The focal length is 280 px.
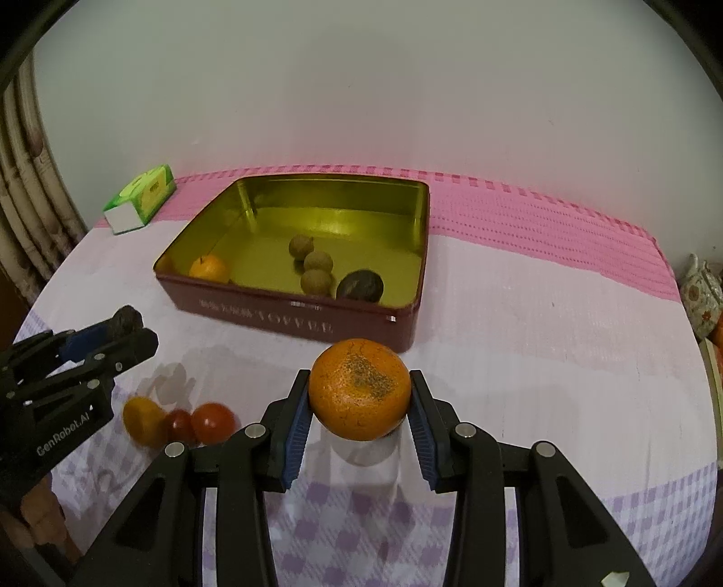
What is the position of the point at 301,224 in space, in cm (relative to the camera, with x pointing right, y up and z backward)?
(-6.7, 9.2, -30.4)

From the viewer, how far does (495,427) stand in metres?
0.155

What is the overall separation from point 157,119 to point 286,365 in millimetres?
578

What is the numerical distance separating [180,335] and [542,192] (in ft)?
1.650

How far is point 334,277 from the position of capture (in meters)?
0.248

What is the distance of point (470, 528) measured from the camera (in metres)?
0.040

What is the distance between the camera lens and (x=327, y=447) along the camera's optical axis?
156 millimetres

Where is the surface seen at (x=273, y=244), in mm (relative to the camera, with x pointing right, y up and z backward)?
(-93, 66, -284)

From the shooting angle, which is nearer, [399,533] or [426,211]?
[399,533]

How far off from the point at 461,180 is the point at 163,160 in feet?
1.966

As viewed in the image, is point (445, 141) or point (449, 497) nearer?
point (449, 497)

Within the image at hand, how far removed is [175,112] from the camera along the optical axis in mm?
347

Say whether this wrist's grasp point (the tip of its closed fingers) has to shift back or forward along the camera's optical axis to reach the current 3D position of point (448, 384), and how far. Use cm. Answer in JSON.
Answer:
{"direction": "forward", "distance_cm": 4.9}

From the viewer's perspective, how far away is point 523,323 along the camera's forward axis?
20.5cm

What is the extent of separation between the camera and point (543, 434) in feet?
0.478

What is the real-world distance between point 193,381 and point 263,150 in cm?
39.1

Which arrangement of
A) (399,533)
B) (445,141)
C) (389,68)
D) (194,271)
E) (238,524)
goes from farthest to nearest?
1. (445,141)
2. (389,68)
3. (194,271)
4. (399,533)
5. (238,524)

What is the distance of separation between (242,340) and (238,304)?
3.3cm

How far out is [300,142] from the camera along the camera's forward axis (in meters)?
0.382

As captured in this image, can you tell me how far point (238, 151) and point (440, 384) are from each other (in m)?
0.485

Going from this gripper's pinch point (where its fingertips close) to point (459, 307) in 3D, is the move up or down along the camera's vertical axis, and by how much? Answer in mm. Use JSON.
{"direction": "up", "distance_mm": 35}

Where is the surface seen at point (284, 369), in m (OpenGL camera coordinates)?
(-0.054, -0.046, -0.192)

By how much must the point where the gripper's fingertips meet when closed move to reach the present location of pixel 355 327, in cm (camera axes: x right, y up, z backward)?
(-0.4, 2.2, -5.0)

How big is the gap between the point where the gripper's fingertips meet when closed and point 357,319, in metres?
0.051

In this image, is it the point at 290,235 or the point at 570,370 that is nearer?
the point at 570,370

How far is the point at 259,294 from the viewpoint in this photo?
0.577 feet

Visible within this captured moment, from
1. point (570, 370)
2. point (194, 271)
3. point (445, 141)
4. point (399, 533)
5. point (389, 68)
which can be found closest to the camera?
point (399, 533)
